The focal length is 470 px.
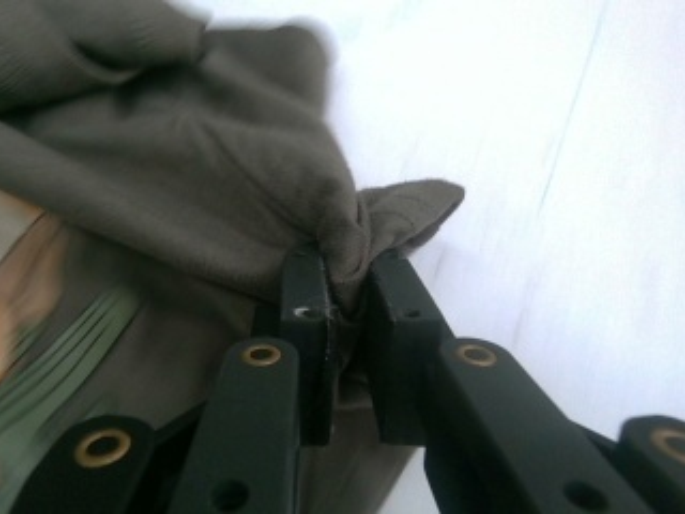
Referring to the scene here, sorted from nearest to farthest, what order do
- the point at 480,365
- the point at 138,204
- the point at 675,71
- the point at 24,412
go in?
the point at 480,365
the point at 24,412
the point at 138,204
the point at 675,71

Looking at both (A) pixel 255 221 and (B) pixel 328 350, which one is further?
(A) pixel 255 221

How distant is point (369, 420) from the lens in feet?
0.310

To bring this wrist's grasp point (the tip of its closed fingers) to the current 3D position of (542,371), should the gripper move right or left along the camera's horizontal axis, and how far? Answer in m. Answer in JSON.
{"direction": "right", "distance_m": 0.054}

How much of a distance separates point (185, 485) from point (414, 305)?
0.157ft

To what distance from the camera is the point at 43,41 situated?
0.382 ft

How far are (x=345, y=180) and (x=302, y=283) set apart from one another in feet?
0.110

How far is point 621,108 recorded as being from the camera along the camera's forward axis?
0.544 feet

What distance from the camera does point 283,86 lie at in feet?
0.468

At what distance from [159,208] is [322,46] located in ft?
0.273

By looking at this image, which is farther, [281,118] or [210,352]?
[281,118]

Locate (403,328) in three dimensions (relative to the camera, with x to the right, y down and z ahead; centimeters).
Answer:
(1.0, 1.2, 7.7)

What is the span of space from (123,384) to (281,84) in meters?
0.098

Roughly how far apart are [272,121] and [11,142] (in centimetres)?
7.0

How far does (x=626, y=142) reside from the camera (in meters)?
0.160

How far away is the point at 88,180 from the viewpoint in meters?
0.113

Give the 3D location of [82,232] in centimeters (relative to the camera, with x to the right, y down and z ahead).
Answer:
(-6.6, -0.6, 11.3)

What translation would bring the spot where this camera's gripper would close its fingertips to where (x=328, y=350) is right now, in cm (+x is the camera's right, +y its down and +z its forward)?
(-0.1, 0.9, -3.5)

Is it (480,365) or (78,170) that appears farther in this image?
(78,170)

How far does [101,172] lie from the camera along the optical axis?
0.391 feet

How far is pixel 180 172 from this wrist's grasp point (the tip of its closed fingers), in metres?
0.049

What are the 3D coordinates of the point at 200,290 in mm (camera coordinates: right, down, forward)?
(-33, 8, 106)

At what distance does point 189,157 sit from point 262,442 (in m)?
0.085

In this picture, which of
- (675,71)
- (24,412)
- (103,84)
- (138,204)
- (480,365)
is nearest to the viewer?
(480,365)

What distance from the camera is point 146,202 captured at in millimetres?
113

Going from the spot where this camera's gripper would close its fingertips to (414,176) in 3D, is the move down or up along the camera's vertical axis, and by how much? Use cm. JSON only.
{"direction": "up", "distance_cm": 3.1}

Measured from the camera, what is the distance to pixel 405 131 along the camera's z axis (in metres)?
0.154
